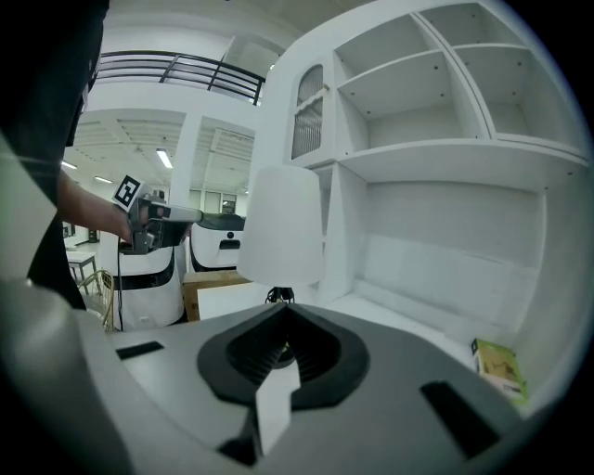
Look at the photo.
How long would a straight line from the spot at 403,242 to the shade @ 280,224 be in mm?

502 millimetres.

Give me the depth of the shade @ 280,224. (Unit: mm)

192 millimetres.

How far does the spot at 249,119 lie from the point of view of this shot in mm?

1623 millimetres.

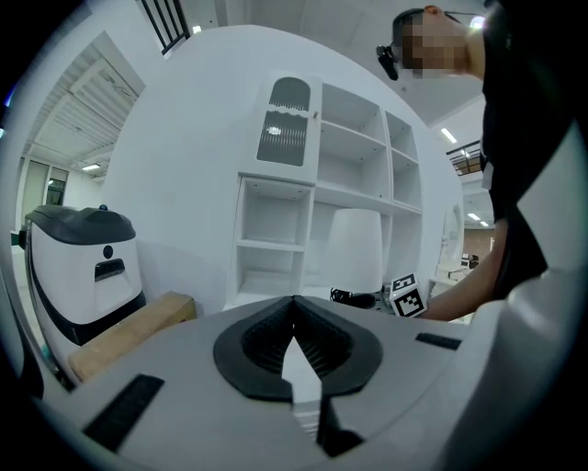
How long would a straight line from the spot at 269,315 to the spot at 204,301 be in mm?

903 millimetres.

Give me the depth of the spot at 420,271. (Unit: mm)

698 millimetres.

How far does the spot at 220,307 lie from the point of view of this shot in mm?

729 millimetres.

